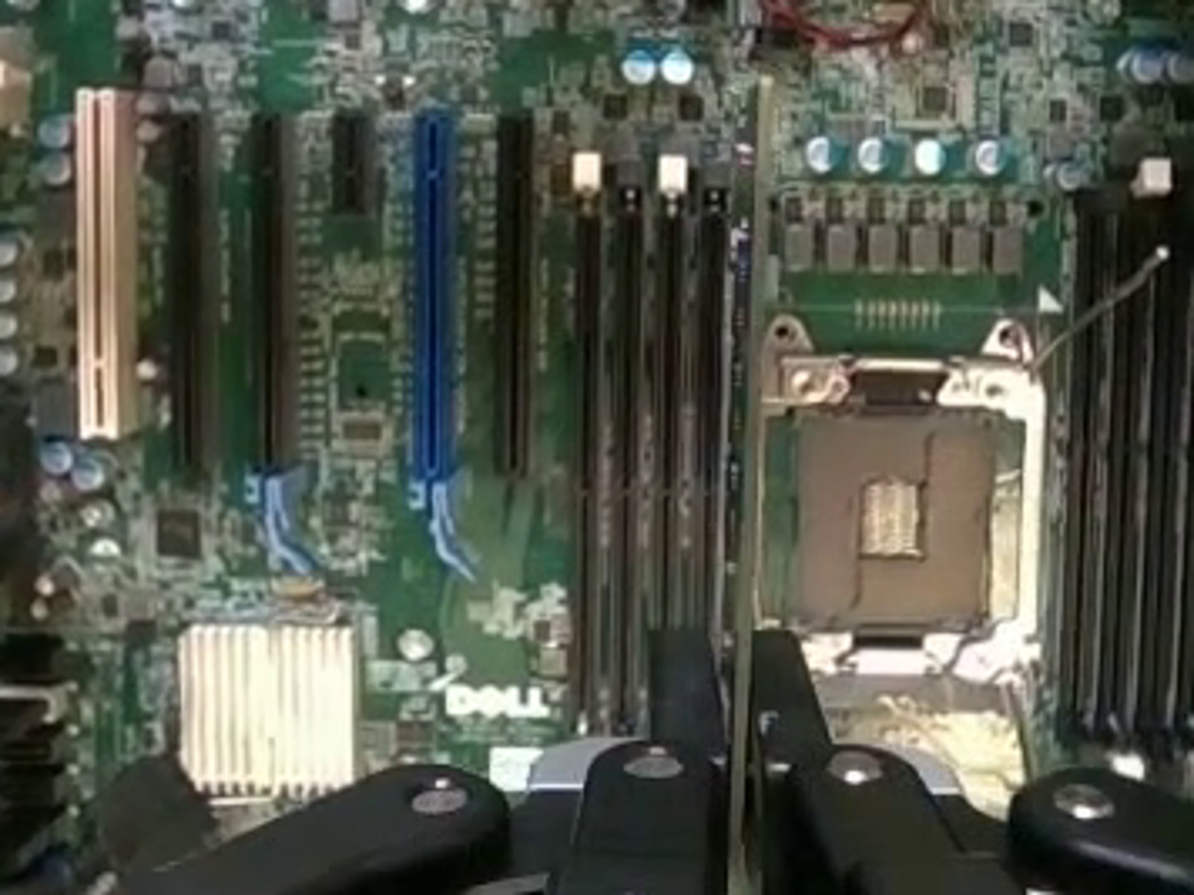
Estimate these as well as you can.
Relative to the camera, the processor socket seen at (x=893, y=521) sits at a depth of 33 cm.
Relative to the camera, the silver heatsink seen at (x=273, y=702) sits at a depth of 34 cm.
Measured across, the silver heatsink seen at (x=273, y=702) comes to 4 cm.
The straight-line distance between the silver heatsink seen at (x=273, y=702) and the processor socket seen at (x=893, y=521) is 16 cm.
